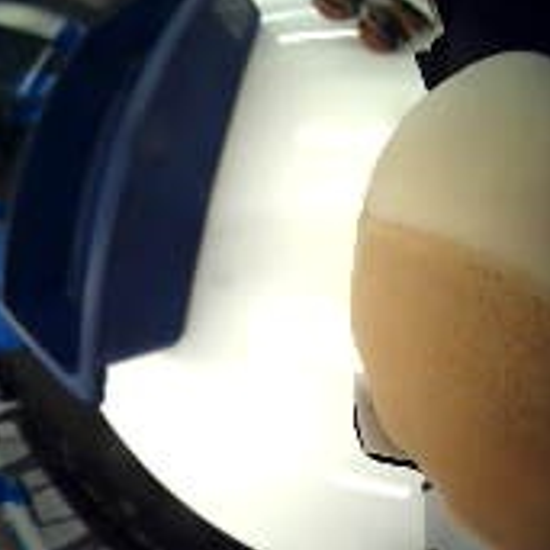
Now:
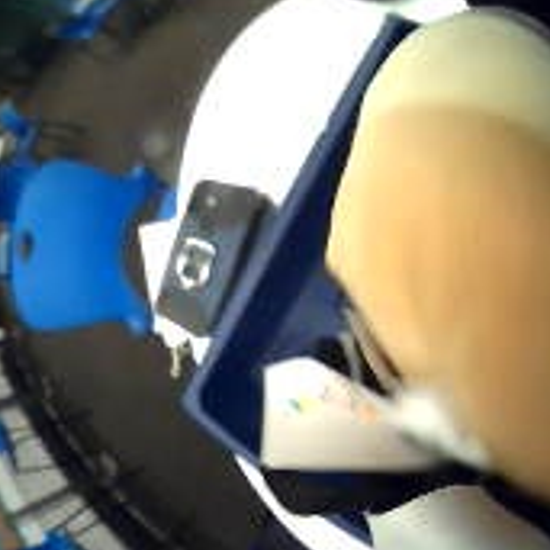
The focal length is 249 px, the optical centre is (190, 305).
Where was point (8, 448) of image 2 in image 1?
[27, 501]
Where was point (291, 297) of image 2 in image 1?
[76, 214]
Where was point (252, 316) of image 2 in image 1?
[27, 225]
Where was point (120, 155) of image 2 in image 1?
hidden
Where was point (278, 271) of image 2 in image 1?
[36, 191]
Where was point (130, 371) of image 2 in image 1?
hidden
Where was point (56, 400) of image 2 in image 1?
[73, 455]
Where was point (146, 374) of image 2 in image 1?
hidden
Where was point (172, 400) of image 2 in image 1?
hidden
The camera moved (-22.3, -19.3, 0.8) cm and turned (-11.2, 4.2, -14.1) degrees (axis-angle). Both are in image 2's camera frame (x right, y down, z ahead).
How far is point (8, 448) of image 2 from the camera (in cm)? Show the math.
Same point in image 1: (27, 501)
Lens distortion: too large to triangulate
Depth by eye ≈ 115.8 cm
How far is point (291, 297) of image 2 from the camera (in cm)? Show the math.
Same point in image 1: (76, 214)
Lens distortion: too large to triangulate
Depth by eye ≈ 23.6 cm
